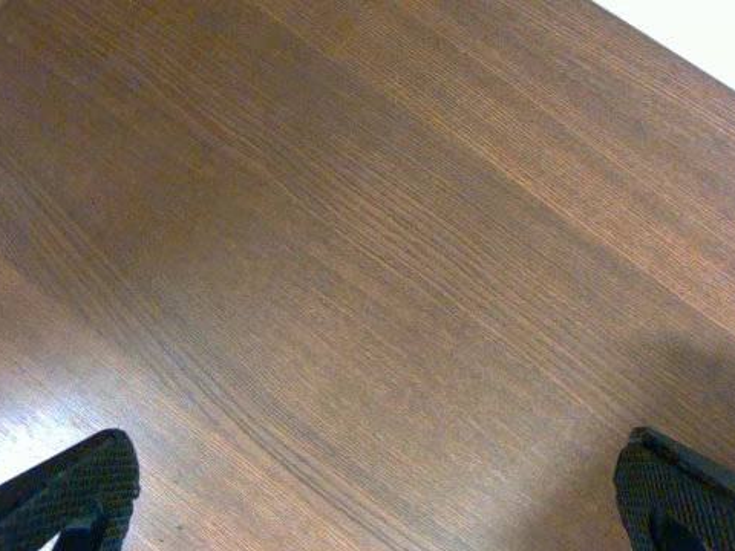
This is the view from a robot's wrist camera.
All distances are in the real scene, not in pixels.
Q: Can you estimate how far point (19, 69) is from point (213, 175)?
A: Approximately 0.189 m
Q: How far does point (213, 175) lie from the point of view of this shot?
A: Approximately 0.389 m
Q: Estimate how far from the lens point (585, 279) is.
A: Approximately 0.355 m
Q: If I'm looking through this camera, how far away is point (216, 176)?
A: Approximately 0.389 m
Q: Could you tell me how far apart point (205, 55) and point (216, 176) really are?
A: Approximately 0.099 m
Q: Give the depth of point (19, 69) relative to the camera.
A: Approximately 0.413 m
Q: For this image, determine the depth of point (205, 55).
A: Approximately 0.398 m
Q: Estimate the true distance between point (585, 279) and point (365, 365).
A: Approximately 0.172 m
